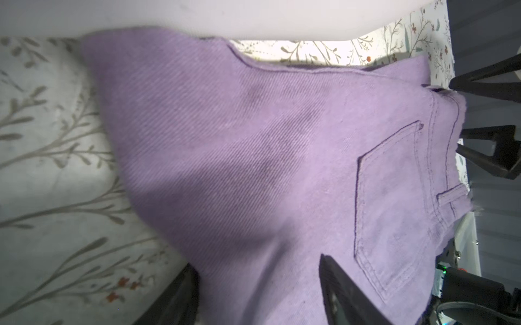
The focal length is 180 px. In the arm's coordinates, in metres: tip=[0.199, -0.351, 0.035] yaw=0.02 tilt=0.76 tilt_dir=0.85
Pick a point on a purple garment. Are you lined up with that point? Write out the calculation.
Purple garment: pixel (279, 165)
Spot straight below the gripper: (257, 267)
Offset right in the picture ≈ 0.007 m
Offset up in the picture ≈ 0.050 m
Picture right, in the arm's axes = (cos(yaw), sin(yaw)) = (cos(0.02), sin(0.02)) = (1.000, 0.020)
Picture up, in the arm's axes = (-sin(yaw), cos(yaw)) = (-0.020, 1.000)
Move = offset right × picture right + offset up × picture up = 0.007 × (1.000, 0.020) + 0.050 × (-0.020, 1.000) = (0.006, 0.050) m
Goal = tip + move = (0.199, -0.351) + (0.006, 0.050) = (0.205, -0.301) m
Length of the move = √(0.006² + 0.050²) = 0.050 m
Lined up (within 0.02 m)? 0.050 ≥ 0.02, so no
